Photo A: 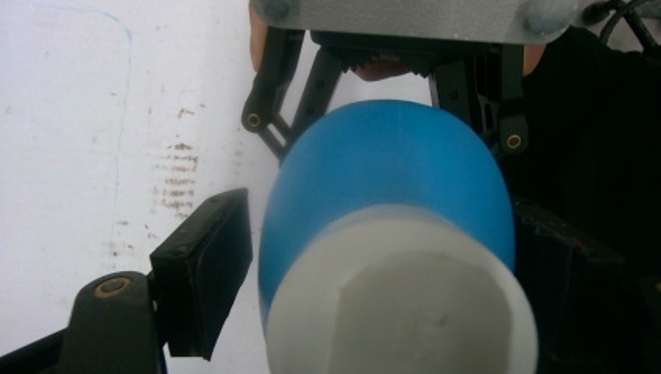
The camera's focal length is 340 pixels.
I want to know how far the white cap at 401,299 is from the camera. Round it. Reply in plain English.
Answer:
The distance between the lens and the white cap at 401,299 is 5 centimetres.
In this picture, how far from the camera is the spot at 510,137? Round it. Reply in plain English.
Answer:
The distance from the camera to the spot at 510,137 is 11 centimetres.
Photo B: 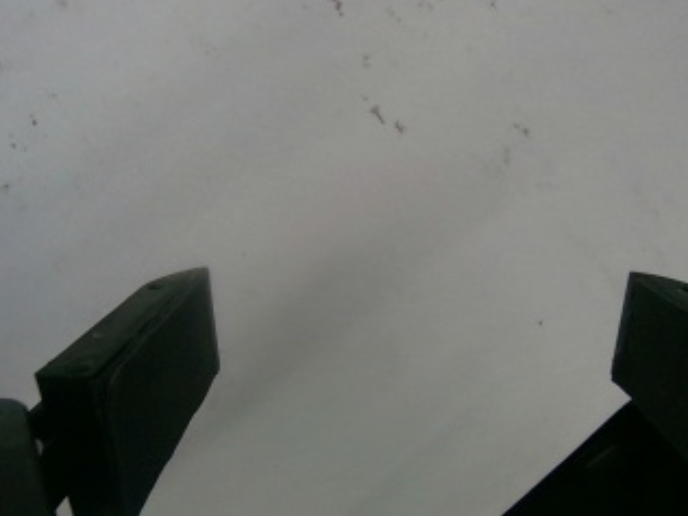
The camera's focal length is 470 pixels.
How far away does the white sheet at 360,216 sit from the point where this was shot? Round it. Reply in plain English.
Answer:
The white sheet at 360,216 is at a depth of 18 centimetres.
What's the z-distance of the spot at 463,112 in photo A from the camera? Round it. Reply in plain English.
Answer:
The estimated depth of the spot at 463,112 in photo A from the camera is 10 centimetres.
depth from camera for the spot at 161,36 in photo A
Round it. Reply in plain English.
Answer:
The distance between the lens and the spot at 161,36 in photo A is 32 centimetres.
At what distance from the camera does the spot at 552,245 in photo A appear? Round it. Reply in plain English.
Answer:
The estimated depth of the spot at 552,245 in photo A from the camera is 8 centimetres.
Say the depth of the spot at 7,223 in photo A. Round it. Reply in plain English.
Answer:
The camera depth at the spot at 7,223 in photo A is 33 centimetres.
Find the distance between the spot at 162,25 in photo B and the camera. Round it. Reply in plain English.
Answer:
The camera is separated from the spot at 162,25 in photo B by 18 centimetres.
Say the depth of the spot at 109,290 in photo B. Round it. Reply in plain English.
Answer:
In camera coordinates, the spot at 109,290 in photo B has a depth of 18 centimetres.
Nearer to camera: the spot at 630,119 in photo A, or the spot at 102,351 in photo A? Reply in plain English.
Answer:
Of the spot at 630,119 in photo A and the spot at 102,351 in photo A, the shallower in depth is the spot at 102,351 in photo A.
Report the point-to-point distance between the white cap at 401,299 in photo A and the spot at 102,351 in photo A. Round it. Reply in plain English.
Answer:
The white cap at 401,299 in photo A and the spot at 102,351 in photo A sit about 6 centimetres from each other.
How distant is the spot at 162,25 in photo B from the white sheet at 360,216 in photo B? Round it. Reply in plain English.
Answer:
A string stretched from the white sheet at 360,216 in photo B to the spot at 162,25 in photo B would measure 10 centimetres.
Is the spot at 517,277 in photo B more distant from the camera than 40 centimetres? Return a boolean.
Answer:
False
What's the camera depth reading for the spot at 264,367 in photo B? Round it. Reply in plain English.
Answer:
The distance from the camera to the spot at 264,367 in photo B is 18 centimetres.
